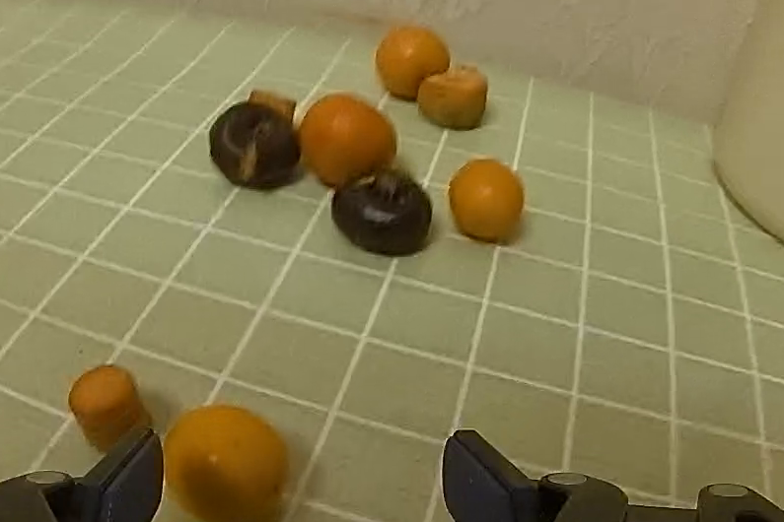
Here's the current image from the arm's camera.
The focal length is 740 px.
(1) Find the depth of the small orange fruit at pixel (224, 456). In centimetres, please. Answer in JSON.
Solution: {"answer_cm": 18.4}
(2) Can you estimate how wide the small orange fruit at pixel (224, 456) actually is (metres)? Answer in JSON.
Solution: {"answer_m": 0.034}
